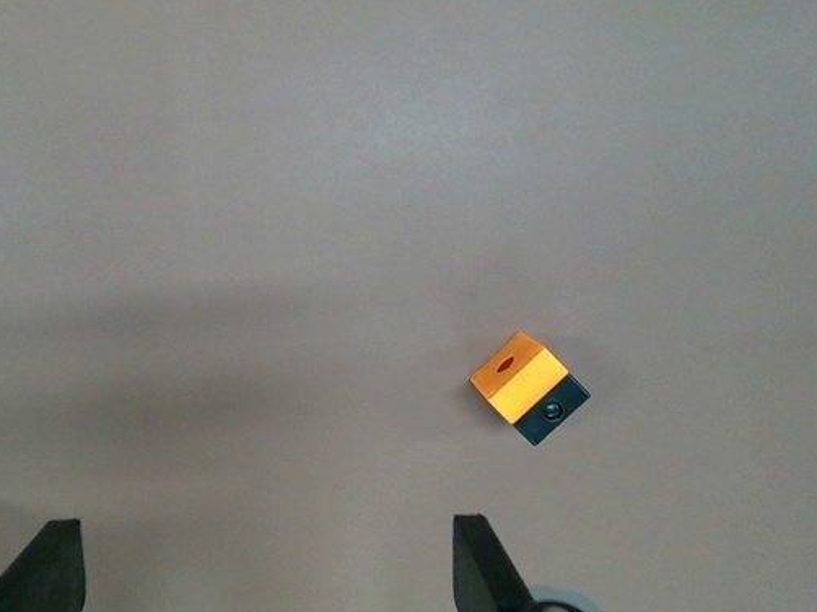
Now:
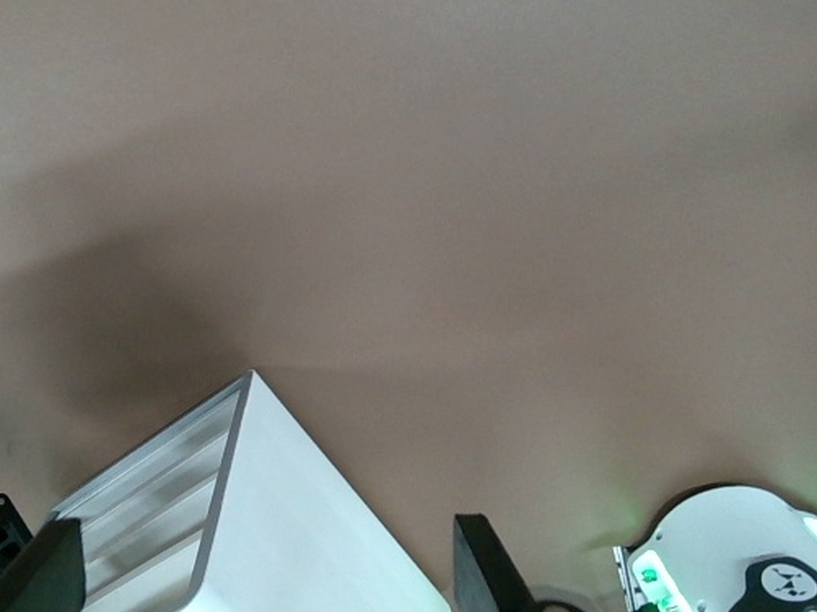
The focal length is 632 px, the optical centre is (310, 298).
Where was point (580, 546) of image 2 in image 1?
out of view
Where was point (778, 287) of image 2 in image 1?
[373, 514]
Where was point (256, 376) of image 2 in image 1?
out of view
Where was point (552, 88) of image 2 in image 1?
[205, 318]
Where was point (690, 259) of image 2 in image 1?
[304, 476]
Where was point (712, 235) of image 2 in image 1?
[321, 460]
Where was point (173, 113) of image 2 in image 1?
out of view
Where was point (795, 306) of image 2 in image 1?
[386, 534]
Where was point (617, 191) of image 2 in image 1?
[249, 408]
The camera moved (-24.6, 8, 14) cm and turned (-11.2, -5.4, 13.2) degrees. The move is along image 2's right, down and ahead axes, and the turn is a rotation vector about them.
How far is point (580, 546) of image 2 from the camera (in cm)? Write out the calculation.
In image 1: out of view, so can't triangulate
Depth by eye ≈ 66.1 cm
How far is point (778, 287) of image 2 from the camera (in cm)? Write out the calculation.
In image 1: (373, 514)
Lens distortion: small
Without the rotation = (373, 514) rotated by (11.2, 5.4, -13.2) degrees = (462, 361)
Shift in x = 462 - 778 = -316 px
Pixels from centre = 462 - 310 = 152 px
Depth = (focal length · move right - pixels from centre · move ahead) / shift = (632 · (-24.6) - 152 · 14) / (-316) = (-15547.2 - 2128) / (-316) = -17675.2 / (-316) = 55.9 cm
